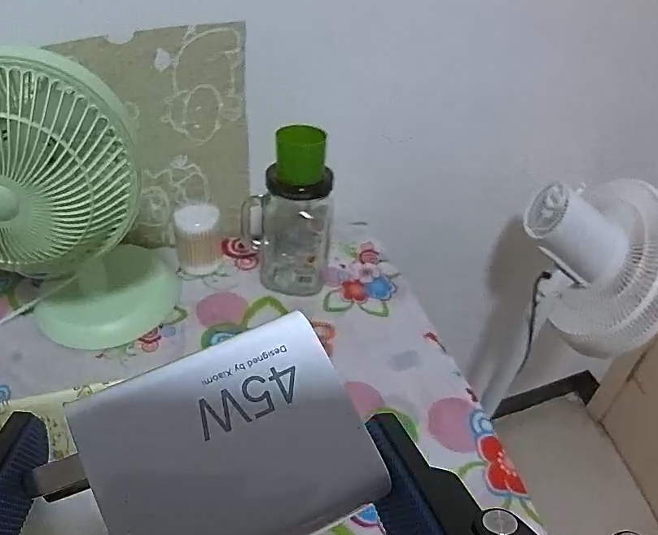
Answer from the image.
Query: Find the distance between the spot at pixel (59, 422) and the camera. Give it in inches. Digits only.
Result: 12.8
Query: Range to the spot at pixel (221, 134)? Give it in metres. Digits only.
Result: 0.586
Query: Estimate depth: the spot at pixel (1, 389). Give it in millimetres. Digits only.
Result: 420
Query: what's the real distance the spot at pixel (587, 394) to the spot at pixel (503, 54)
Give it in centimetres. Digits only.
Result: 114.8
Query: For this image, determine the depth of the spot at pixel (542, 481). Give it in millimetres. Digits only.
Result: 1197
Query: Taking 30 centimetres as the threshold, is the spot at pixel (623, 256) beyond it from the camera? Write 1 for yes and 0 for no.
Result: 1
